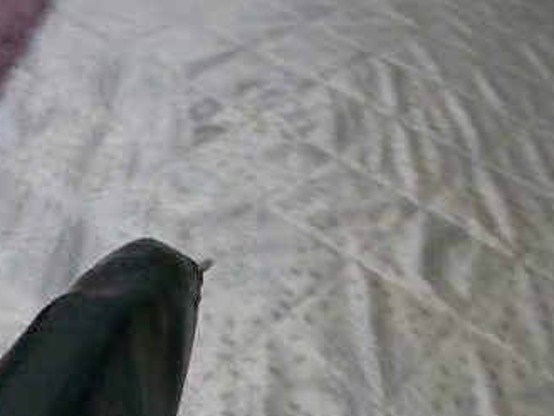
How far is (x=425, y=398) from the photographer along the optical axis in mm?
435

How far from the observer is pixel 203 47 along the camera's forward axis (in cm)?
75.3

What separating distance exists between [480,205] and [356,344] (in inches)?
7.75

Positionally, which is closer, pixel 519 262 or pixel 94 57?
pixel 519 262

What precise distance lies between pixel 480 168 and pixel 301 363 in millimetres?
282

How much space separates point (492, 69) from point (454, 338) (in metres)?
0.404

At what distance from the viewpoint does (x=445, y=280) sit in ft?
1.687

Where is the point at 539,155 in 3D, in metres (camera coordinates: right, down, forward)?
(0.259, -0.052, 0.645)

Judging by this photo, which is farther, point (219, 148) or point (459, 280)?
point (219, 148)

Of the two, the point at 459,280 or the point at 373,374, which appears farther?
the point at 459,280

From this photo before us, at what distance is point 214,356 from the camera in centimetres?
45.6

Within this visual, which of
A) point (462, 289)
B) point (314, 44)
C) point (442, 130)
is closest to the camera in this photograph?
point (462, 289)

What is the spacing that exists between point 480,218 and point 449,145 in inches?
4.16

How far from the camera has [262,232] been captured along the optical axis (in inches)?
21.44

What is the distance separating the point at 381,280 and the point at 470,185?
154mm

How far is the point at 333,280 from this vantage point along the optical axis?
1.672ft

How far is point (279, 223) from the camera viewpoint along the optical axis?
55.4 cm

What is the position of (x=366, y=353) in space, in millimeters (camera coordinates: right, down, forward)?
(63, 100, 460)

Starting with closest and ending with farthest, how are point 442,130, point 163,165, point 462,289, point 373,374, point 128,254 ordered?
point 128,254, point 373,374, point 462,289, point 163,165, point 442,130

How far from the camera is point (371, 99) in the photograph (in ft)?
2.285

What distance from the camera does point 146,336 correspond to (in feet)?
0.265

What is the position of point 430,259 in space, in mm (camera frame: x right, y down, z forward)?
(123, 41, 531)

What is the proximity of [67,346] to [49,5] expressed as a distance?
793 millimetres
